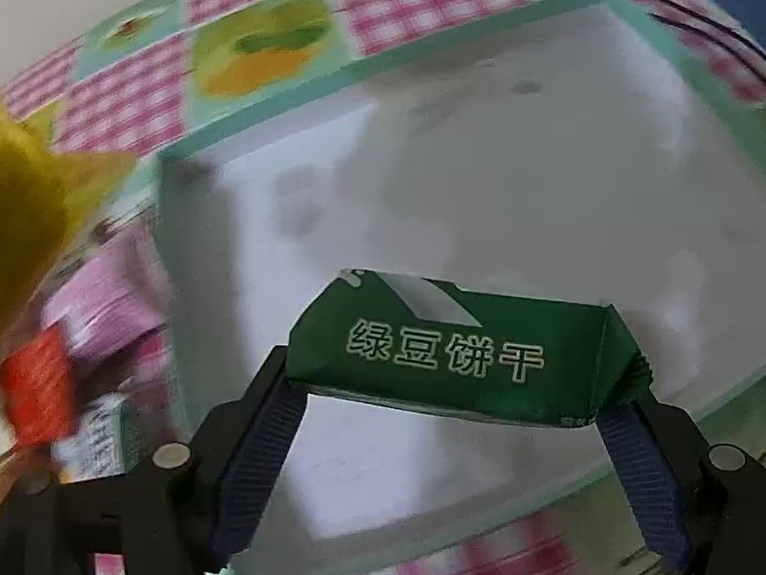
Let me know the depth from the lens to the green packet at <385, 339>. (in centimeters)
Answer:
About 10 centimeters
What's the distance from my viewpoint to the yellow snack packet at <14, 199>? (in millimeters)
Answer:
About 86 millimeters
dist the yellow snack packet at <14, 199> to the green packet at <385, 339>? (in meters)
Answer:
About 0.09 meters
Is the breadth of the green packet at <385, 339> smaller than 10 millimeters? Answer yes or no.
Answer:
No
